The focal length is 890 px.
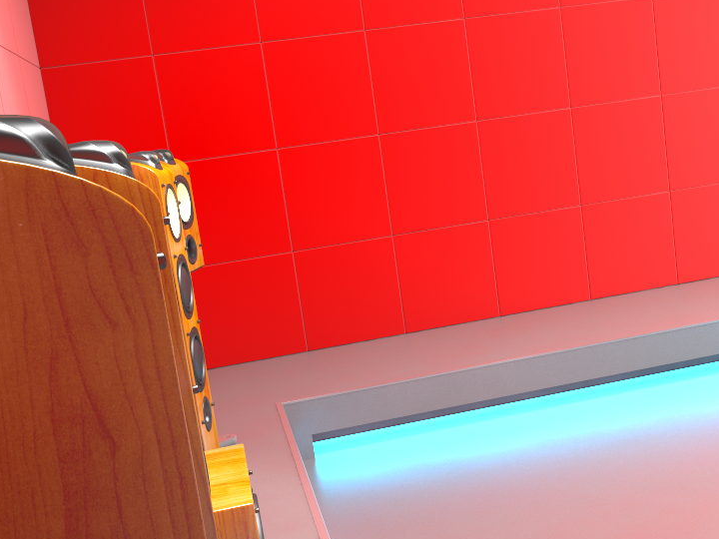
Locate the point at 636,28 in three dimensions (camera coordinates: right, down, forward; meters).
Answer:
(1.41, -1.23, 4.47)

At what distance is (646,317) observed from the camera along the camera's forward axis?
4084mm

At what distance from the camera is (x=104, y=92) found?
4044 mm

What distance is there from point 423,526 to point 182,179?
1389 millimetres

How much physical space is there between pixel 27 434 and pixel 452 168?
4.04m

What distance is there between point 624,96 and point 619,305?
1.07 m

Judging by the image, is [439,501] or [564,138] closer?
[439,501]

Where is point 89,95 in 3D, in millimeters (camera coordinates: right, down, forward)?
(-1227, -792, 4033)

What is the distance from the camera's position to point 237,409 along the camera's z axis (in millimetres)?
3560

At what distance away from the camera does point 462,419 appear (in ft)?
12.5

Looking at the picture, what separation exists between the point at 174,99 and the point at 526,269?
6.34ft

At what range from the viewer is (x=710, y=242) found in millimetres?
4694

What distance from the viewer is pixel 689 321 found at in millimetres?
3909

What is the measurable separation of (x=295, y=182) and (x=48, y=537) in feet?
12.6

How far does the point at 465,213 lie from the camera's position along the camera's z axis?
442cm

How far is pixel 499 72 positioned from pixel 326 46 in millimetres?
874

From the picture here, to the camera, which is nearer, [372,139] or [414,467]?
[414,467]

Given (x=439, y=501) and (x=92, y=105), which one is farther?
(x=92, y=105)

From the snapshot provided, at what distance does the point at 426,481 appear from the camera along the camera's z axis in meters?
3.21

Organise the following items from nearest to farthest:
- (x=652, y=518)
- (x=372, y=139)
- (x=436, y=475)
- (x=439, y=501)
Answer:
(x=652, y=518)
(x=439, y=501)
(x=436, y=475)
(x=372, y=139)

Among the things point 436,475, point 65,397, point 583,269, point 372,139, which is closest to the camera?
point 65,397

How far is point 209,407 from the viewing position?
256 centimetres

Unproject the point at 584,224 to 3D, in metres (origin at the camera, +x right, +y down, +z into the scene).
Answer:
(1.16, -0.23, 4.55)
